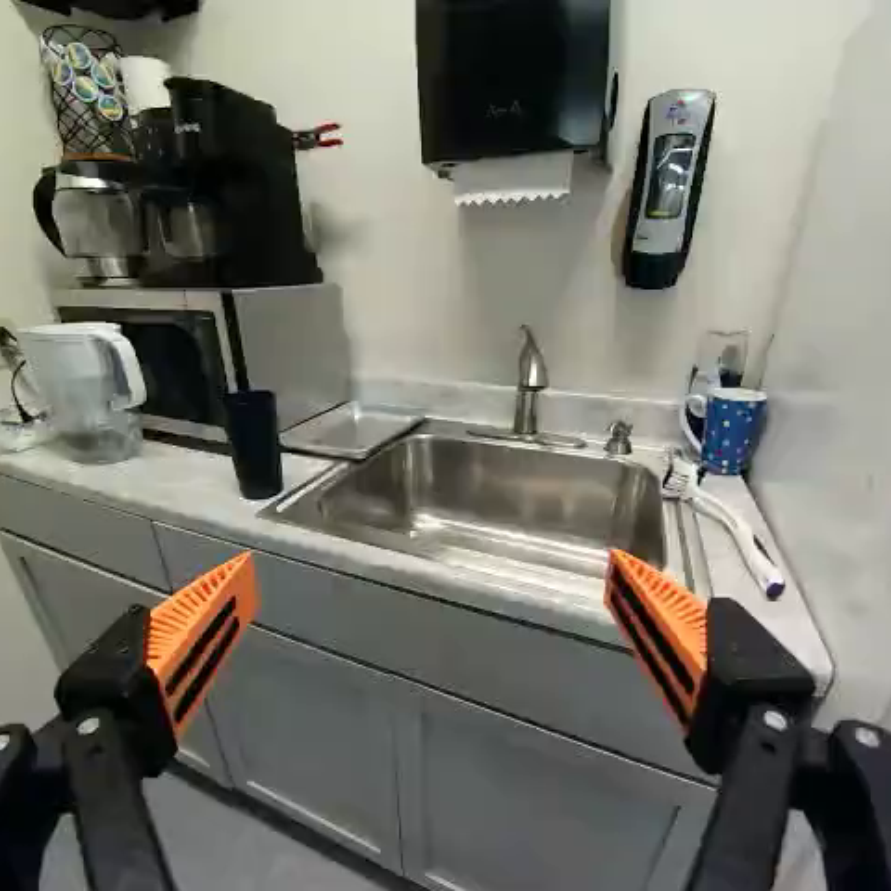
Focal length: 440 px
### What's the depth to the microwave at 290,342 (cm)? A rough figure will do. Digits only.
94

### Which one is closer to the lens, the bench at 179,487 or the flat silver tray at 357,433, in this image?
bench

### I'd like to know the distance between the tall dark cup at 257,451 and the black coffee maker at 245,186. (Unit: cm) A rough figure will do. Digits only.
51

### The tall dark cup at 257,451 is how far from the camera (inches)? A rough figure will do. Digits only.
28

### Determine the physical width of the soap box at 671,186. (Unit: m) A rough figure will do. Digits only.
0.11

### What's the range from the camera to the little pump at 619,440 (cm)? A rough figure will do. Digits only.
86

